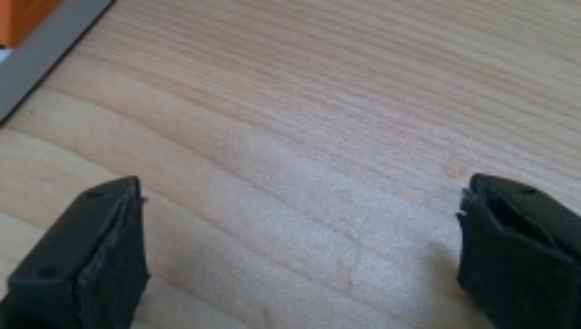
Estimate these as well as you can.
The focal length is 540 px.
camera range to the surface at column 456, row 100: 131 mm
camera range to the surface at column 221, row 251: 111 mm
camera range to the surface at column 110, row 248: 72 mm
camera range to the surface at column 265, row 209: 116 mm
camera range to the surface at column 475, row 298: 103 mm
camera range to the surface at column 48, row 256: 66 mm
